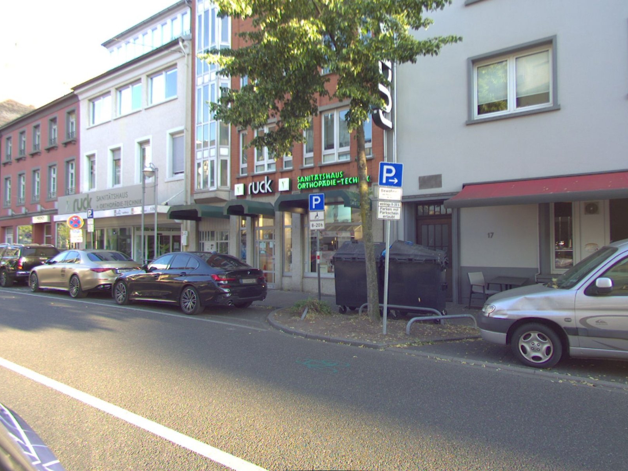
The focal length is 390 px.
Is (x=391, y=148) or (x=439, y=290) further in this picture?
(x=391, y=148)

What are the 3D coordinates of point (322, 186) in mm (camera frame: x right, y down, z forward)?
(283, -1492, 12225)

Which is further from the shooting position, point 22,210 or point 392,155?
point 22,210

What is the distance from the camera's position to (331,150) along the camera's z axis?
12429mm

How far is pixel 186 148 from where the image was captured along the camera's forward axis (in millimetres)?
16507

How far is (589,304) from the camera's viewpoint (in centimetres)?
454

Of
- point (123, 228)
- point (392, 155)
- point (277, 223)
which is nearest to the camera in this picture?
point (392, 155)

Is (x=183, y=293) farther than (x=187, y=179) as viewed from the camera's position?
No

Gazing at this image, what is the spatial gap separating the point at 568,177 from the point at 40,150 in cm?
2868

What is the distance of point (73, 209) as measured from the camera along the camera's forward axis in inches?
769

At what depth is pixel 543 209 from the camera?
28.9 ft

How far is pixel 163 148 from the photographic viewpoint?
1755 centimetres

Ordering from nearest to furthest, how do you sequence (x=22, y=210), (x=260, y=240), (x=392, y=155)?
(x=392, y=155) → (x=260, y=240) → (x=22, y=210)

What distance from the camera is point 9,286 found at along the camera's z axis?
16.6 metres

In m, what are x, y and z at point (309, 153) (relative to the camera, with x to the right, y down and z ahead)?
(-0.14, -2.62, 12.89)

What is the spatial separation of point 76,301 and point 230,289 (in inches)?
238

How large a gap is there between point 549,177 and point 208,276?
801cm

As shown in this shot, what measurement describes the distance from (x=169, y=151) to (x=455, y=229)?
507 inches

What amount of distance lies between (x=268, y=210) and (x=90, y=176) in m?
13.8

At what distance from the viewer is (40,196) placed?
24978 millimetres

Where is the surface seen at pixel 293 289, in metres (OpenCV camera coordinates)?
(-0.66, 1.74, 12.94)

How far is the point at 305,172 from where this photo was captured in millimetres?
12919

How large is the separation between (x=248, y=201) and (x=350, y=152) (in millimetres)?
3617
